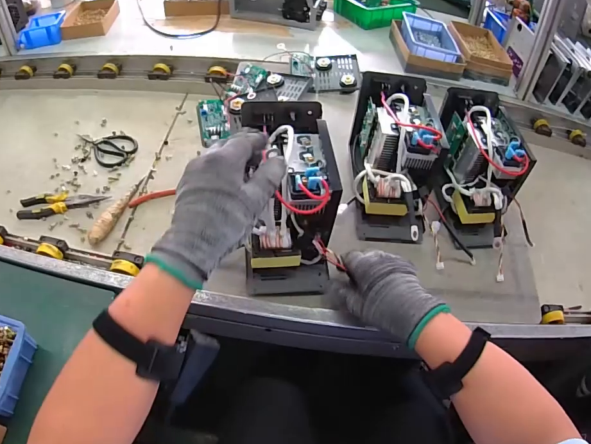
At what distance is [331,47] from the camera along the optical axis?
108.7cm

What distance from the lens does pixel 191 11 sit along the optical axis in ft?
3.267

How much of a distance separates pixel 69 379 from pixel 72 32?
106.0 centimetres

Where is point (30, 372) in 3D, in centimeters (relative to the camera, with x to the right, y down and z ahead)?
(-34.0, 21.2, 41.1)

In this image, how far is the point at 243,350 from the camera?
26.81 inches

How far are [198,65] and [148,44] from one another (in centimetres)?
15.9

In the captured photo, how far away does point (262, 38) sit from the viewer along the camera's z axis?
3.217ft

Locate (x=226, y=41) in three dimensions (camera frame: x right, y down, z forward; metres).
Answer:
(-0.176, -0.497, 0.997)

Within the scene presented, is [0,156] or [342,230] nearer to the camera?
[342,230]

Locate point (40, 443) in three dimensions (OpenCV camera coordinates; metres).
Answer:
(-0.197, 0.192, 0.237)

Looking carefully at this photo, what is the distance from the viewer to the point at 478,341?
38.1 centimetres

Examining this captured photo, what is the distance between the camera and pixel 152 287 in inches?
12.10

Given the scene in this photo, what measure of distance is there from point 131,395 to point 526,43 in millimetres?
1190

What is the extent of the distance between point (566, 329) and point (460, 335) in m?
0.302

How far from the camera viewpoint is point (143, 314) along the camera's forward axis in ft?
0.987

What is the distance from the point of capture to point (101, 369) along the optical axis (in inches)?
10.71

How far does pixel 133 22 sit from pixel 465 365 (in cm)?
116.6

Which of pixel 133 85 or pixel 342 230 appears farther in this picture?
pixel 133 85

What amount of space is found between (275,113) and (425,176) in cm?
24.8

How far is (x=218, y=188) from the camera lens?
33.8cm
